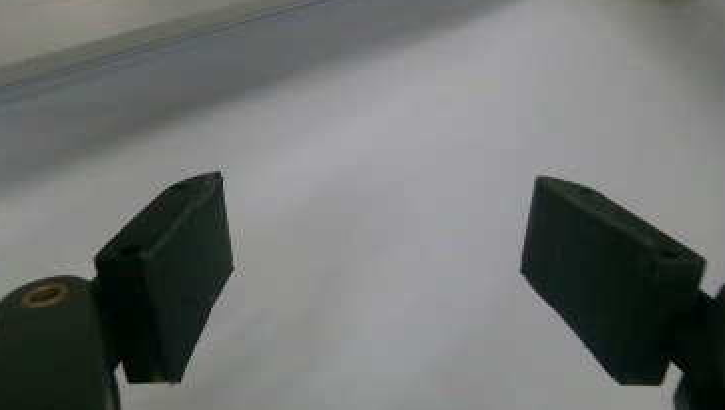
| camera depth of the point at (208,275) | 0.095 metres |
| the point at (520,247) depth | 0.211 metres |
| real distance the point at (538,381) to the point at (172,325) | 0.159 metres |
